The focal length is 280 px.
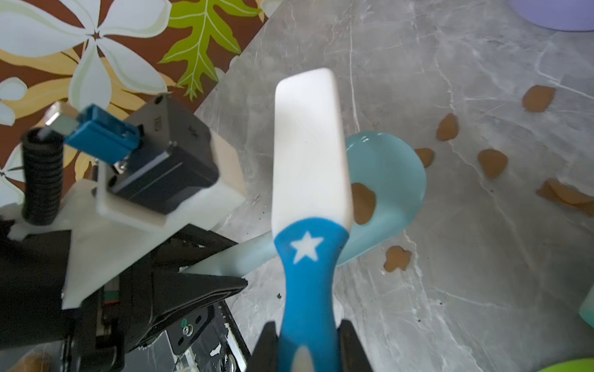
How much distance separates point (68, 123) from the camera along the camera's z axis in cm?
9.0

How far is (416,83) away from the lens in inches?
13.48

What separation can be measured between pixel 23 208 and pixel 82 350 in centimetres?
6.4

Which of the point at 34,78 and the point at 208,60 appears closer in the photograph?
the point at 34,78

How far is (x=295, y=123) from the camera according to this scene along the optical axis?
0.14 m

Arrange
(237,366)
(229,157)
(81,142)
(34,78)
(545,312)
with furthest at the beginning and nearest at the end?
(34,78) → (237,366) → (545,312) → (229,157) → (81,142)

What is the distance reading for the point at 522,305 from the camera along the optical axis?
22.3cm

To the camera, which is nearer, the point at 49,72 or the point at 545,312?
the point at 545,312

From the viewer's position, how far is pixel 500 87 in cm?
28.9

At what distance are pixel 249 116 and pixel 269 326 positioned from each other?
43.3 cm

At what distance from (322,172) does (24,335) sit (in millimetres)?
146

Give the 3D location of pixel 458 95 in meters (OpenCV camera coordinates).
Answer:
(0.181, -0.095, 0.309)

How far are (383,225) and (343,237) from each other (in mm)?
92

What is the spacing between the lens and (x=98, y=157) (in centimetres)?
9.9

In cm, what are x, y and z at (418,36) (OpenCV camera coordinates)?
(16.2, -18.5, 36.5)

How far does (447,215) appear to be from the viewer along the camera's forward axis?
0.895 ft

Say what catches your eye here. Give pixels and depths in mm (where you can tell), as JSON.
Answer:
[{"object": "blue-and-white brush", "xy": [309, 170], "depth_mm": 121}, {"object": "soil", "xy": [361, 203]}]

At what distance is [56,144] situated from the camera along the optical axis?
0.10m
